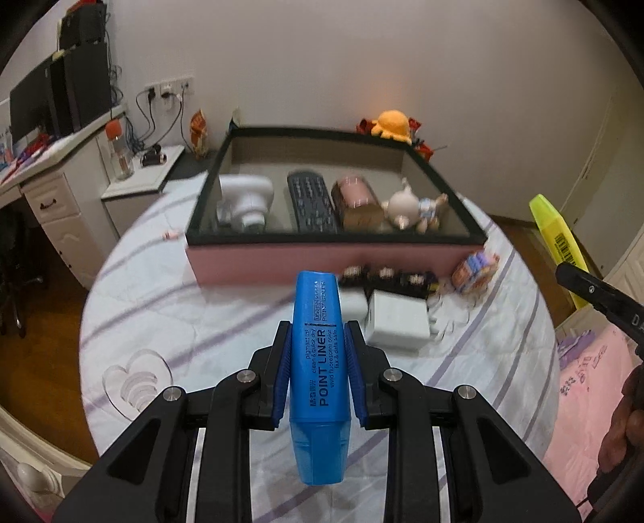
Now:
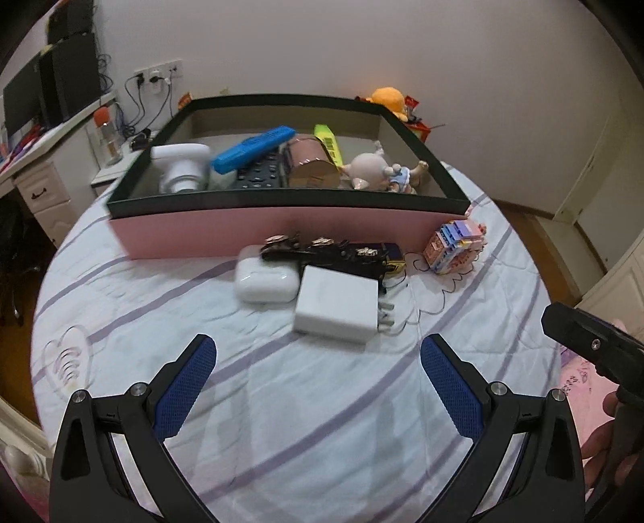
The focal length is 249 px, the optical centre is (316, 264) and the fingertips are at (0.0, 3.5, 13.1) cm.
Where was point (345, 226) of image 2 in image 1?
[399, 259]
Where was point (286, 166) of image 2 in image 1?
[337, 202]
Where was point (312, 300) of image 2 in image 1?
[384, 319]
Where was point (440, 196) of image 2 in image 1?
[465, 232]
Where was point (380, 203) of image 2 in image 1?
[422, 240]
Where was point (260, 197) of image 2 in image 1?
[332, 235]
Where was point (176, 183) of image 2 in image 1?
[246, 214]
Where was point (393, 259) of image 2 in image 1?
[433, 283]
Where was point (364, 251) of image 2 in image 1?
[415, 279]
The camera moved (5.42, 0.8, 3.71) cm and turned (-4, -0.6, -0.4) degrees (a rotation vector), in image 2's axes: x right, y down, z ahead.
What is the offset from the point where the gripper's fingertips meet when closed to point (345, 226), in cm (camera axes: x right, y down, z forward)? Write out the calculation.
Same point in image 1: (399, 259)
Lens distortion: too large to triangulate
Depth ~ 17.1 cm
Right of the camera = (x - centre x) * depth / focal length = (345 - 316) * 17.1 / 249 = 2.0 cm
Down from the camera = (y - centre y) * depth / focal length = (226 - 264) * 17.1 / 249 = -2.6 cm
From the fingertips = (right, down, depth) - fingertips = (2.0, -2.6, 17.1) - (0.0, 3.5, 13.1) = (2.0, -6.1, 4.0) cm
Between the fingers? no
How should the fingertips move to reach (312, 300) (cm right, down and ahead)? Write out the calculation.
Same point in image 1: (384, 319)
Lens distortion: small
Corrected for the turn = (384, 319) rotated by (4, 0.6, 0.4) degrees = (386, 302)
Parallax in x = 386 - 312 = 74 px
Pixels from centre = 386 - 316 = 70 px
Depth = (focal length * move right - pixels from centre * move ahead) / parallax = (249 * 5.42 - 70 * 3.71) / 74 = (1349.58 - 259.7) / 74 = 1089.88 / 74 = 14.7 cm
Right of the camera = (x - centre x) * depth / focal length = (312 - 316) * 14.7 / 249 = -0.2 cm
Down from the camera = (y - centre y) * depth / focal length = (300 - 264) * 14.7 / 249 = 2.1 cm
From the fingertips = (right, down, depth) - fingertips = (-0.2, 2.1, 14.7) - (0.0, 3.5, 13.1) = (-0.2, -1.4, 1.6) cm
Between the fingers? no
